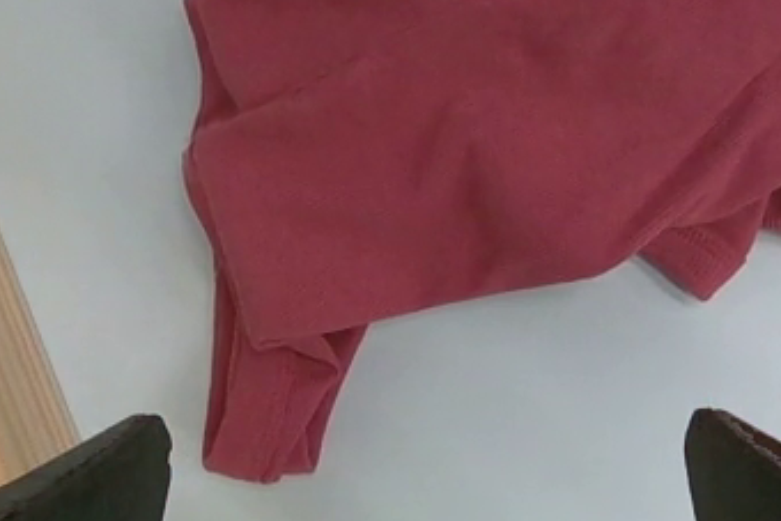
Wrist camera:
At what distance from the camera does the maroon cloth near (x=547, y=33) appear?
about 26cm
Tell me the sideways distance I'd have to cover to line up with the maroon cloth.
right by 3cm
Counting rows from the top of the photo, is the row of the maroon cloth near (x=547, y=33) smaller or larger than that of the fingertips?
smaller
